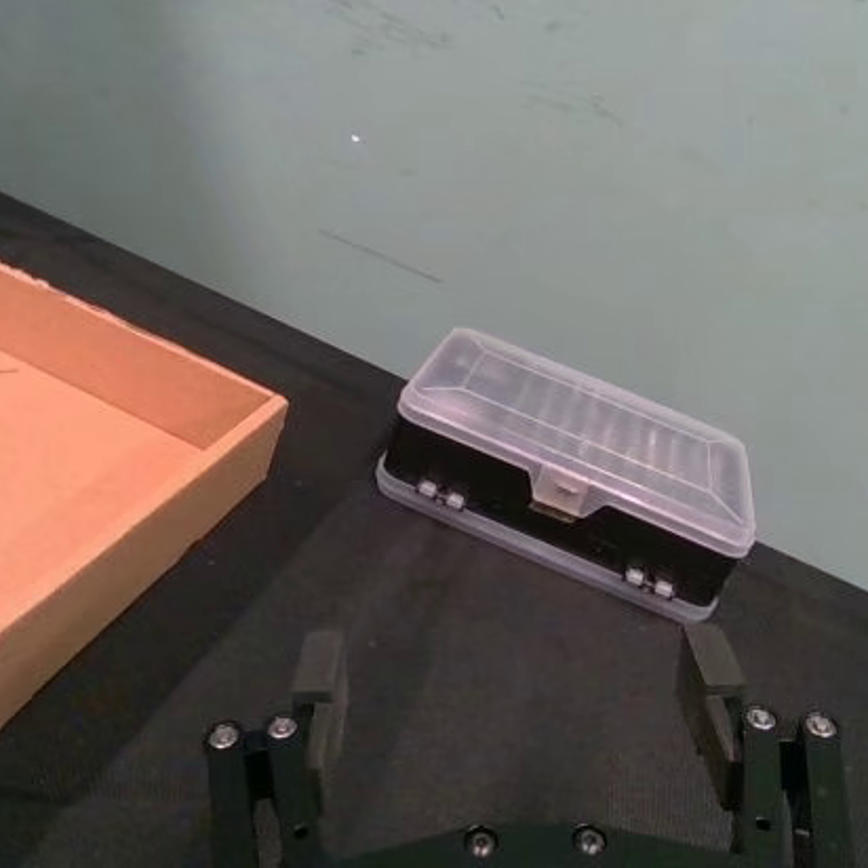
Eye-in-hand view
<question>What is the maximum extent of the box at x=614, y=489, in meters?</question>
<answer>0.151 meters</answer>
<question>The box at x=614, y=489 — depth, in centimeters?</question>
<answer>33.2 centimeters</answer>
